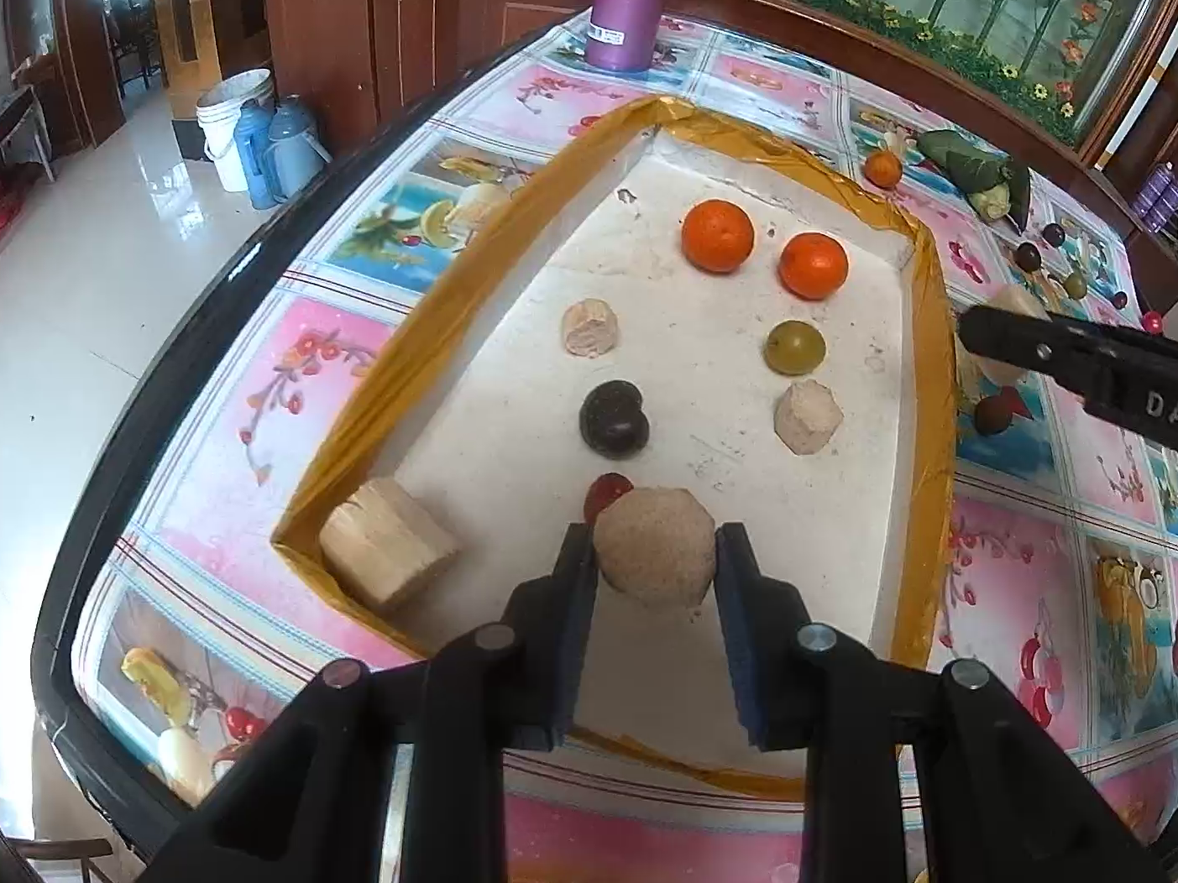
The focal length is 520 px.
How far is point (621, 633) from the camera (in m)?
0.151
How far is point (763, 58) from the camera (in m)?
0.455
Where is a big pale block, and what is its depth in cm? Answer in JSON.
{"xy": [386, 554], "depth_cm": 11.5}
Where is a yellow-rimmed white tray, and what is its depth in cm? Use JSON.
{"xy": [934, 363], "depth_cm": 21.0}
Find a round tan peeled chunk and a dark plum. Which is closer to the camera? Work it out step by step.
Round tan peeled chunk: pixel (657, 566), depth ≈ 11.1 cm
Dark plum: pixel (613, 418), depth ≈ 17.3 cm
Compare the depths: 11.1 < 17.3
Closer to the camera: round tan peeled chunk
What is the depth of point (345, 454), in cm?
12.8
